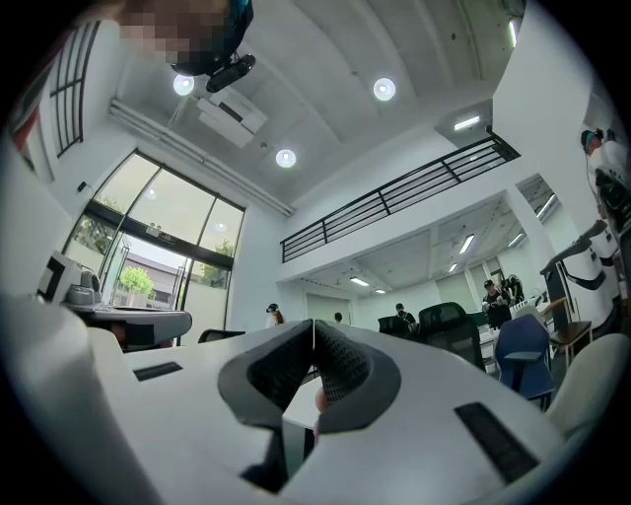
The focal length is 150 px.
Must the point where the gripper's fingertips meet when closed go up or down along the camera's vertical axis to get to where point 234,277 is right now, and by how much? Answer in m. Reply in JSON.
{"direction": "down", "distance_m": 0.555}

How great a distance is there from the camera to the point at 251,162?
4.21m

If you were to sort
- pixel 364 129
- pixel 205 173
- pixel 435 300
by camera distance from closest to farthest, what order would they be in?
pixel 205 173, pixel 364 129, pixel 435 300

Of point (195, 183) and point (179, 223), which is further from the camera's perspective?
point (195, 183)

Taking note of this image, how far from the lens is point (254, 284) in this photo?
10.829ft

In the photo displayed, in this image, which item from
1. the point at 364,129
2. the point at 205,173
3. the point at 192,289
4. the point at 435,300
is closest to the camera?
the point at 192,289

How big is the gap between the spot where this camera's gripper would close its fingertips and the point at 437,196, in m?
2.88

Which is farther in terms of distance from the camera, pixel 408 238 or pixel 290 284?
pixel 290 284

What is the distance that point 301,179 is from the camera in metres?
4.82

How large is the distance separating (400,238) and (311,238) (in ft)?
6.99

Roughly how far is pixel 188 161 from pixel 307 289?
4.92m

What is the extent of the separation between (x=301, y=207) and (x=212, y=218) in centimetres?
262.6

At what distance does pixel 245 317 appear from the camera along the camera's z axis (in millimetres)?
2796

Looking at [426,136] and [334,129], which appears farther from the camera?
[334,129]

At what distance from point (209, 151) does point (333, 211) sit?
3.86m

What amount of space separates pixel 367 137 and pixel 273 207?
3.53m

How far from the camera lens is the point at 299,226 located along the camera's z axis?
4.44 metres

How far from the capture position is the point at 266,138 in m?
3.65

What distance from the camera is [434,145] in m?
2.46

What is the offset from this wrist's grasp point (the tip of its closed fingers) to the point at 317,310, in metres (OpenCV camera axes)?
(0.067, 2.031, 4.808)

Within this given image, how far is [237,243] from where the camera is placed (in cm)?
355.1

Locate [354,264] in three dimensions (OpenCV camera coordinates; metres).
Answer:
(0.896, 0.351, 3.411)

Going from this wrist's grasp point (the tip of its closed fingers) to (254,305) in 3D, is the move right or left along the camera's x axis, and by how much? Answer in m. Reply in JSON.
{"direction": "left", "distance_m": 1.374}

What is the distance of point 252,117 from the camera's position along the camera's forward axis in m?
2.54

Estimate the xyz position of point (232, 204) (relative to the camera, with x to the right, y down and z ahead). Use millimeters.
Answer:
(-2417, -1302, 3848)

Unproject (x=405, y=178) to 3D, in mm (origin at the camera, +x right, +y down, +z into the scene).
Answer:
(1841, -1481, 2616)

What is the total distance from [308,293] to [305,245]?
1.79 metres
